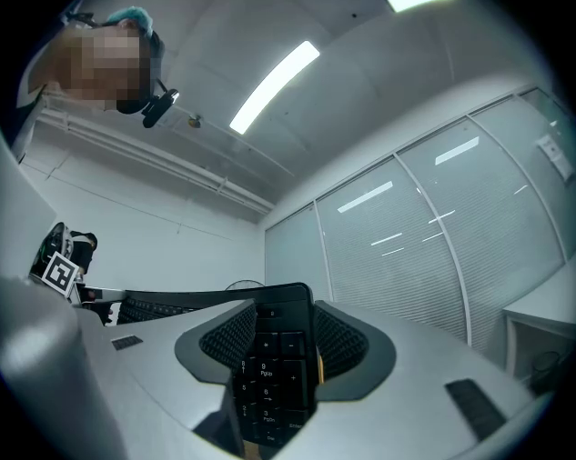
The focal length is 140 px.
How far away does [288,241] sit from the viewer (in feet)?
5.222

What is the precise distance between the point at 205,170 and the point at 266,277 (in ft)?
4.956

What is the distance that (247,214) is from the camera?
2.045m

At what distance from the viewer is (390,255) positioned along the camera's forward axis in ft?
2.677

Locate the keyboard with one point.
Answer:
(269, 369)

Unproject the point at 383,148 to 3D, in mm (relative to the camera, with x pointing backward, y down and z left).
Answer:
(-1058, -788, -918)

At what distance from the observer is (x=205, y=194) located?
1657 mm

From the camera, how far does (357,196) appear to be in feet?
3.703

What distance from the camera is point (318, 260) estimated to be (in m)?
1.229

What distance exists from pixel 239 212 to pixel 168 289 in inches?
52.49

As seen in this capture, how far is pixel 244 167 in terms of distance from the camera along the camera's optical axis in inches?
72.25

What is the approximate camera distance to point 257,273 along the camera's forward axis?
1.747m

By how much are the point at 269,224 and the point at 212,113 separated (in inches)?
63.65

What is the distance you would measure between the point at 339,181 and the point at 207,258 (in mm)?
1635

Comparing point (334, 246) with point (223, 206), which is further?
point (223, 206)

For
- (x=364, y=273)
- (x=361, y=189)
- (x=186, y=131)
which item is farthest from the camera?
(x=186, y=131)

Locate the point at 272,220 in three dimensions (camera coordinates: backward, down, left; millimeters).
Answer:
(-1940, -135, 220)

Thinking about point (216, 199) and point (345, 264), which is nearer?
point (345, 264)
